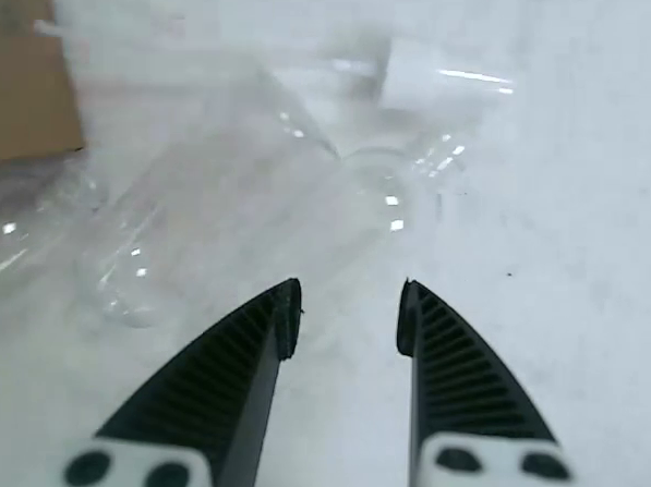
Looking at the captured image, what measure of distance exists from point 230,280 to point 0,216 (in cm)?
9.5

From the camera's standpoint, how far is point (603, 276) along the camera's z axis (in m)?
0.190

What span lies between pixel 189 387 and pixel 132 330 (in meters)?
0.126

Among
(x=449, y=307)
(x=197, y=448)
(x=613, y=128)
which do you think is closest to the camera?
(x=197, y=448)

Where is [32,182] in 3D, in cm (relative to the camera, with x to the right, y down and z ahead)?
(-11.5, -2.4, 19.6)

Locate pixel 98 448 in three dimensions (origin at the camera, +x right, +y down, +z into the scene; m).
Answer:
(-0.035, 0.032, 0.076)

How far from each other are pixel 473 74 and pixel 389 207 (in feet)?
0.183

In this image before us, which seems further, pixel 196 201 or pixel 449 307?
pixel 196 201

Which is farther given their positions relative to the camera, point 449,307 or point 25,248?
point 25,248

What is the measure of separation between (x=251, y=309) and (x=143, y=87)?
10.6cm

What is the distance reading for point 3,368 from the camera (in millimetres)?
217

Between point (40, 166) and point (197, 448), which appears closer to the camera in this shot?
point (197, 448)

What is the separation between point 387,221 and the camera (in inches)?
7.48

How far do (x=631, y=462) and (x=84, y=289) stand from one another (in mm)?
244

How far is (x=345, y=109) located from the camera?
18.1 cm

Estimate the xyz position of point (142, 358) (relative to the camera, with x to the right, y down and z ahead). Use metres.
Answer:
(-0.078, 0.050, 0.213)

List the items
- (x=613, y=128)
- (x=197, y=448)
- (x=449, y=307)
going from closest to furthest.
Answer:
(x=197, y=448) < (x=449, y=307) < (x=613, y=128)

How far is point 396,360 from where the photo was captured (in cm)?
20.6

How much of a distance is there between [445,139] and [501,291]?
0.210 ft

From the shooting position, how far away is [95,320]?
0.209m

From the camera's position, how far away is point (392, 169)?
0.607 ft

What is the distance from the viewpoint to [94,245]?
0.658 ft

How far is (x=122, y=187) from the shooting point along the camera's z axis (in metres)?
0.194
